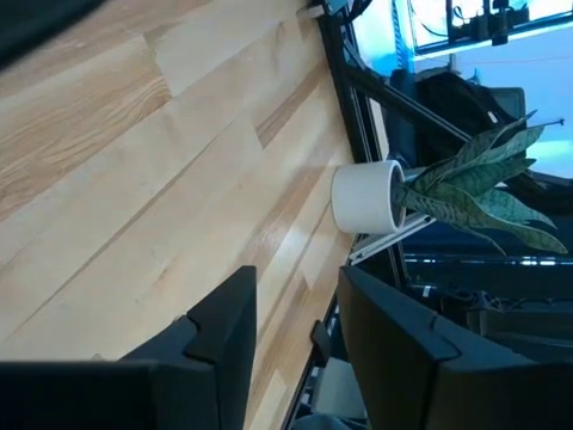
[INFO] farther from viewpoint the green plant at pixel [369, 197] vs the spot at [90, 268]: the green plant at pixel [369, 197]
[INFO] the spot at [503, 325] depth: 661 millimeters
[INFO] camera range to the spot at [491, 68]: 3529 millimeters
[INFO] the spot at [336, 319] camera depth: 506 millimeters
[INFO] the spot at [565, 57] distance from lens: 3298 millimeters
